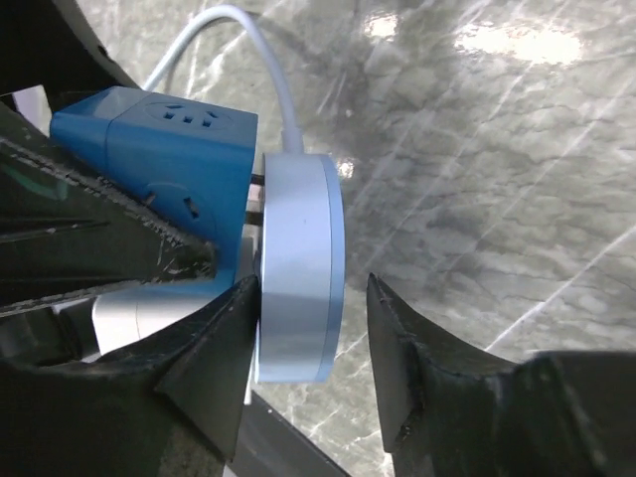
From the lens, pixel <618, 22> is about 14.0 centimeters away.
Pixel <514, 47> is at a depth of 16.2 centimeters.
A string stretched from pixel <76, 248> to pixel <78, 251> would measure 0.1 centimeters.
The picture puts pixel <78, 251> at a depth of 11.9 centimeters.
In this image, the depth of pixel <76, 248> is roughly 11.8 centimeters.
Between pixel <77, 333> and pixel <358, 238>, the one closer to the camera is pixel <358, 238>.
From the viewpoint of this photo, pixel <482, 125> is 17.7 centimeters away.
